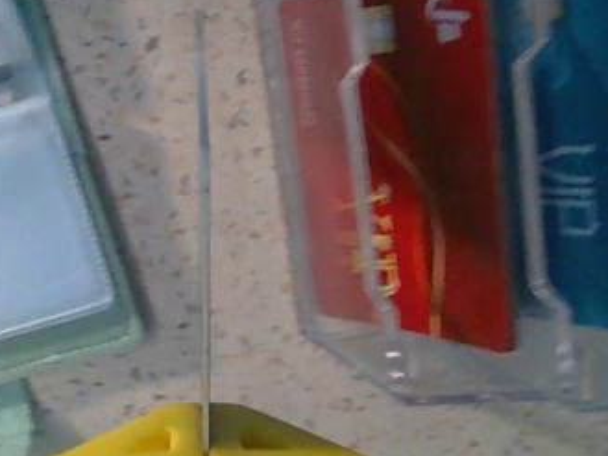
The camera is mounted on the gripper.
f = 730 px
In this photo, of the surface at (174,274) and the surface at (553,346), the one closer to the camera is the surface at (553,346).
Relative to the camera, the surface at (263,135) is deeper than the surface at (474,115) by 4 cm.
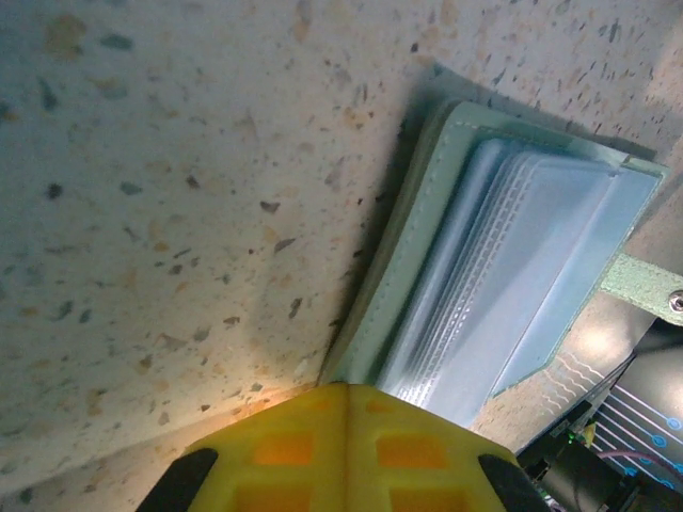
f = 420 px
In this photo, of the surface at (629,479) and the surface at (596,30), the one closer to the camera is the surface at (596,30).
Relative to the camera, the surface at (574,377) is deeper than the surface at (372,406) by 27 cm.
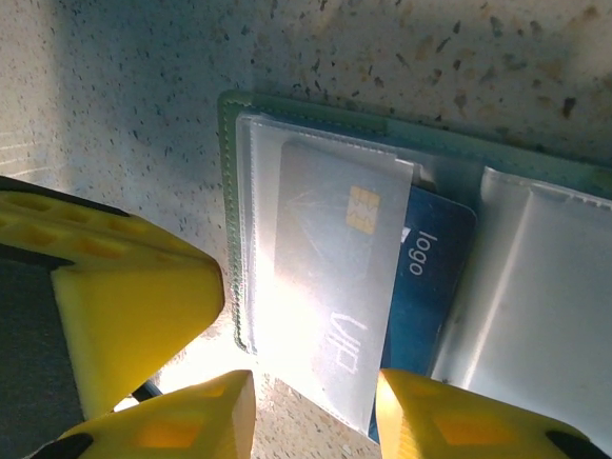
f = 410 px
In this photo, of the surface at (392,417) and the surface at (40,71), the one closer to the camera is the surface at (392,417).
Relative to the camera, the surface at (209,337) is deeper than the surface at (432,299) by 11 cm.
